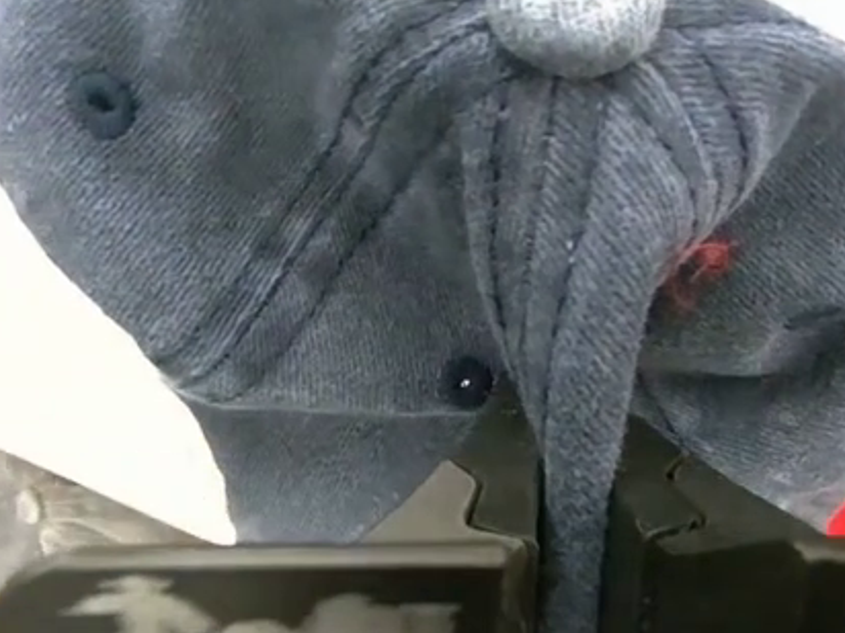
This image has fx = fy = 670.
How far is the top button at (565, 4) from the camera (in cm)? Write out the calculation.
Actual span ≈ 2.1 cm
Edges: (485, 4), (665, 4)
Span in the image = 665 − 485 = 180 px
Depth = focal length × actual span ÷ span in the image = 670 × 2.1 ÷ 180 = 7.8 cm
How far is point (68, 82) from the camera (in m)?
0.098
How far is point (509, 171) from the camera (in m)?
0.082
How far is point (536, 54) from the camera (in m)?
0.077
